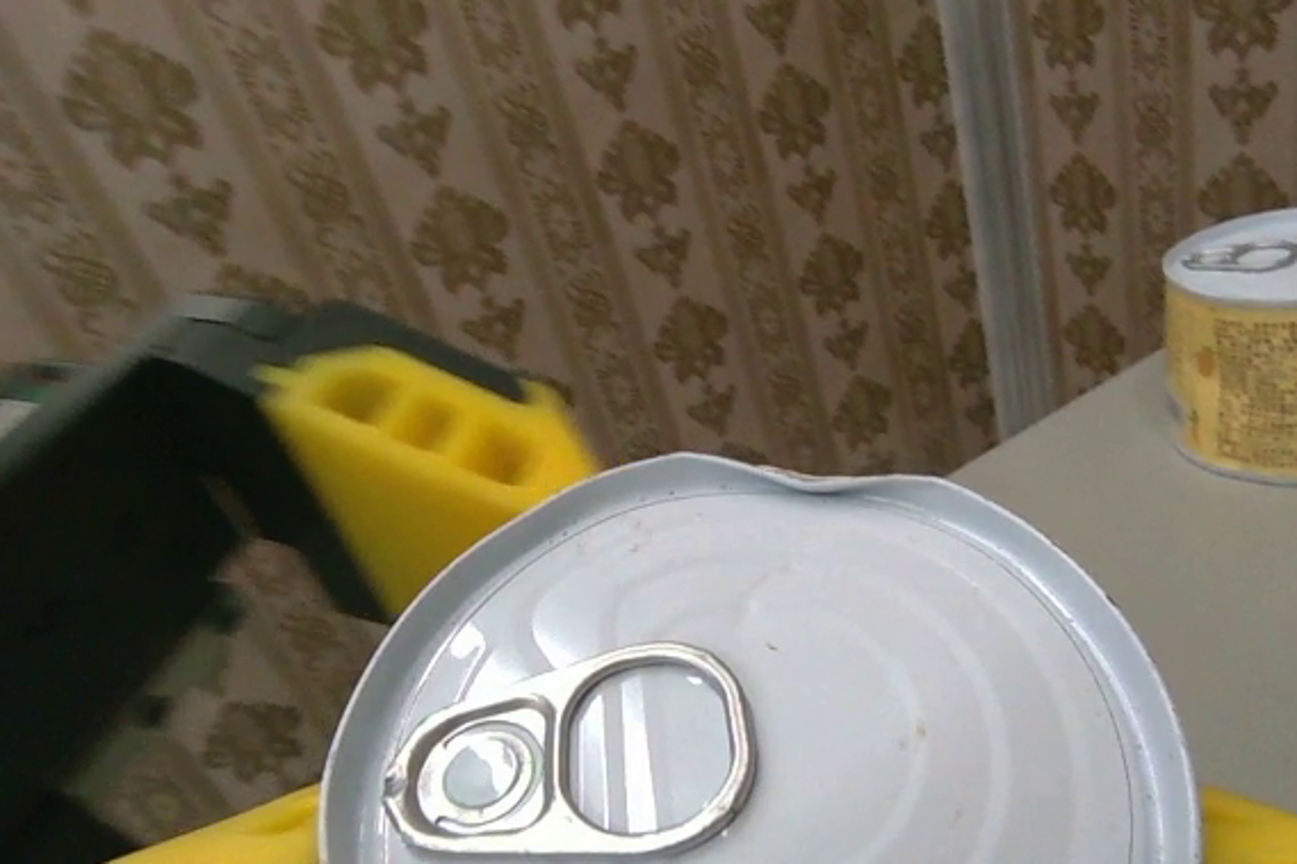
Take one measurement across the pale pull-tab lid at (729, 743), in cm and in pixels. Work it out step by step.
Physical size ≈ 7.3 cm
Endpoints: (333, 743), (1184, 743)
Apparent size = 1184 - 333 = 851 px
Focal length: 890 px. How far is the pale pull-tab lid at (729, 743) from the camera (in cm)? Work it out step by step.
Distance = focal length × physical size / apparent size = 890 × 7.3 / 851 = 7.6 cm
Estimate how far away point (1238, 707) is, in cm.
21.2
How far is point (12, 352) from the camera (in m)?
0.50
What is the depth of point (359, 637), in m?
0.66
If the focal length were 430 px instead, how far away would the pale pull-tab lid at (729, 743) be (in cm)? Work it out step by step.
Distance = focal length × physical size / apparent size = 430 × 7.3 / 851 = 3.7 cm
